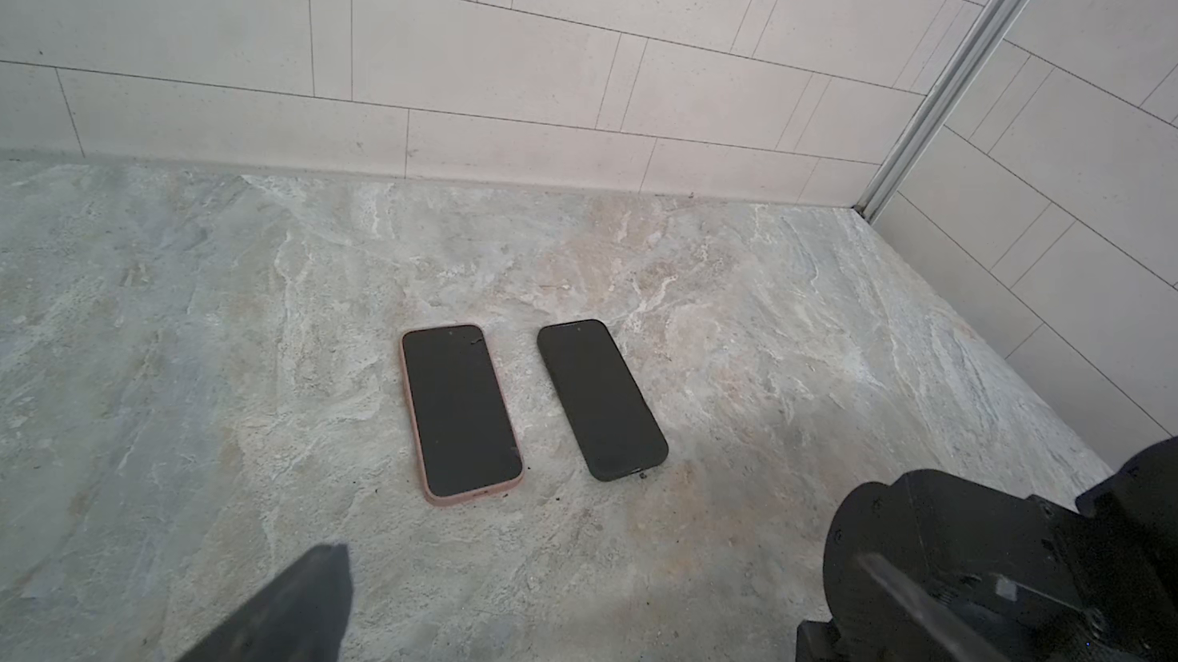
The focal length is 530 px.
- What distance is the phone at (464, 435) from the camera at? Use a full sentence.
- The phone at (464, 435) lies at roughly 40.8 cm from the camera.
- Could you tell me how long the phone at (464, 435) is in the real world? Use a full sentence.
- Measured end to end, the phone at (464, 435) is approximately 14.4 cm.
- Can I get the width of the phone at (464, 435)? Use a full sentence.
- Width-wise, the phone at (464, 435) comes in at 7.0 cm.
